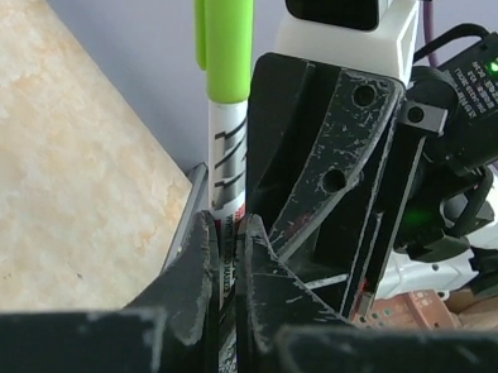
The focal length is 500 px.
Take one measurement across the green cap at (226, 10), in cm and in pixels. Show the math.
Real size ≈ 1.4 cm
Edge pixels: (195, 10), (253, 10)
Size in pixels = 253 - 195 = 58 px
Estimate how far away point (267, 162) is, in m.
0.180
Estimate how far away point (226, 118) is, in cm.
12.5
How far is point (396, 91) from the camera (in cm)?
17.4
